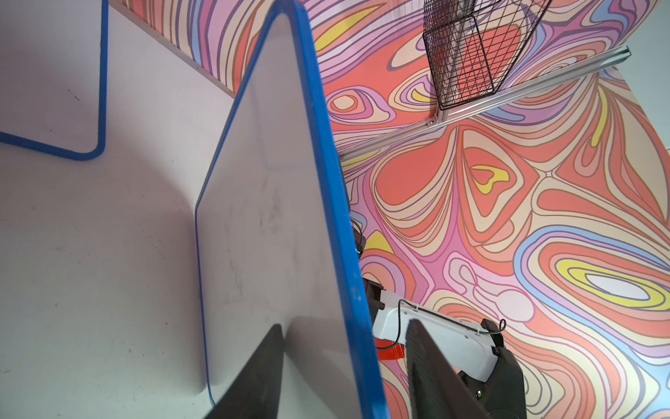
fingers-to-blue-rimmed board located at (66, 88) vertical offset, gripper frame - 0.082 m up
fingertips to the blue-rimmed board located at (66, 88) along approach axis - 0.179 m
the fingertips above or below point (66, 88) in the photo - below
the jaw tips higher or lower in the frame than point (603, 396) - higher
